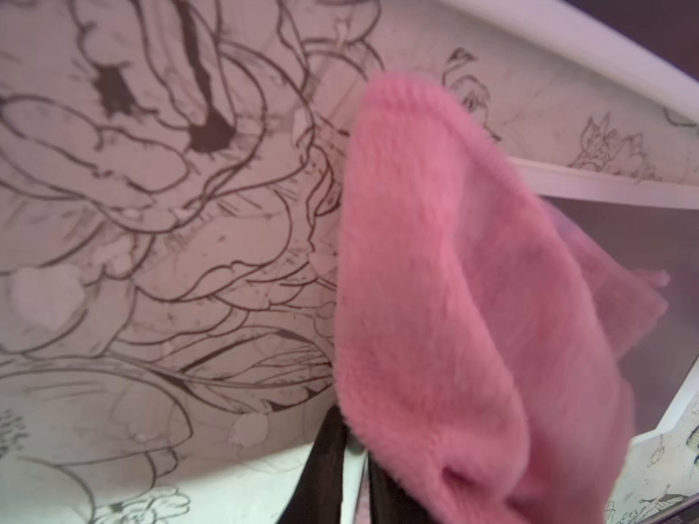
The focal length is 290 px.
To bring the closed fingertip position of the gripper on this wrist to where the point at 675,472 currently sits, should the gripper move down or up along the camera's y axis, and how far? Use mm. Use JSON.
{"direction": "down", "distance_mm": 117}

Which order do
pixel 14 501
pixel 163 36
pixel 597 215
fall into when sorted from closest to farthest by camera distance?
pixel 163 36
pixel 14 501
pixel 597 215

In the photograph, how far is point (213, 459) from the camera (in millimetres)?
83

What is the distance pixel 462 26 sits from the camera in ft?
0.203

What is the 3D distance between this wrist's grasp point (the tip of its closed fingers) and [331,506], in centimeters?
3.7

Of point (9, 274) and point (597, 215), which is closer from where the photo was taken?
point (9, 274)

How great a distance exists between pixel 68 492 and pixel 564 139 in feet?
0.509

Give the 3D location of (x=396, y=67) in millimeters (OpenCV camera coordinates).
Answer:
(10, -39, 62)

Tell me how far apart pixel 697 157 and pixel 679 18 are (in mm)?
51

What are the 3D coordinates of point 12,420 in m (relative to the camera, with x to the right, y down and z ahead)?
(-0.072, 0.032, 0.065)

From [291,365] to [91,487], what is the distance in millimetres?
56

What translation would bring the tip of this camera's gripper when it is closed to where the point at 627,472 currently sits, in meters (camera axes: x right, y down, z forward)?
(0.193, 0.089, 0.108)

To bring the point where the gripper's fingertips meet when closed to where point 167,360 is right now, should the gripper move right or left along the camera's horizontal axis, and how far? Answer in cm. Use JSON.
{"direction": "left", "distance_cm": 4.5}

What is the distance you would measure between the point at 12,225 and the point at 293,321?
2.13 inches

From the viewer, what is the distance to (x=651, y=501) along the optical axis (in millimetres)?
252

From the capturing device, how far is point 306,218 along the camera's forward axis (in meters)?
0.068

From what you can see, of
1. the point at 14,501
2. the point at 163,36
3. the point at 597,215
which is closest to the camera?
the point at 163,36

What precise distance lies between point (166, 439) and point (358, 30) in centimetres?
10.0

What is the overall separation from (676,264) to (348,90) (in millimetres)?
152

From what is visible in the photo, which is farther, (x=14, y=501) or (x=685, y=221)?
(x=685, y=221)

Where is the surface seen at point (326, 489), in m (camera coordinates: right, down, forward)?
(-0.005, 0.045, 0.063)

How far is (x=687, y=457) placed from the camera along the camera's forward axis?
0.239 m

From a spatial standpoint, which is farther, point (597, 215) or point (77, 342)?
point (597, 215)

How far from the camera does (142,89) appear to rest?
5.1cm

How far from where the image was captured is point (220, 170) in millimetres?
59

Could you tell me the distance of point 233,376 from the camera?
0.076 metres

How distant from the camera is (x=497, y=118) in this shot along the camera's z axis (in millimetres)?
73
